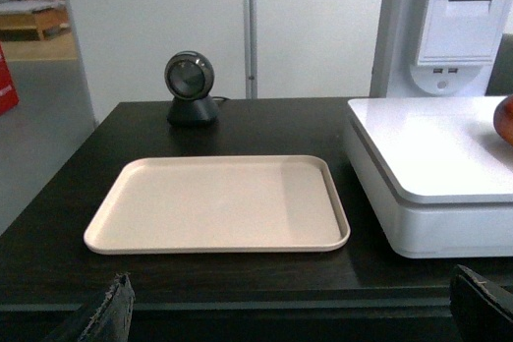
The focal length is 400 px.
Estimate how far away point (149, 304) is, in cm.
38.6
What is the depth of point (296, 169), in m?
0.587
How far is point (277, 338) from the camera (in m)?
0.398
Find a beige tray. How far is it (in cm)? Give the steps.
Location: (193, 204)
Endpoints: (100, 206), (340, 202)
Span in the image = √((340 - 100)² + (206 - 202)²) = 240 px
Physical span ≈ 30.1 cm
Distance = focal length · physical span / span in the image = 400 · 30.1 / 240 = 50.2 cm
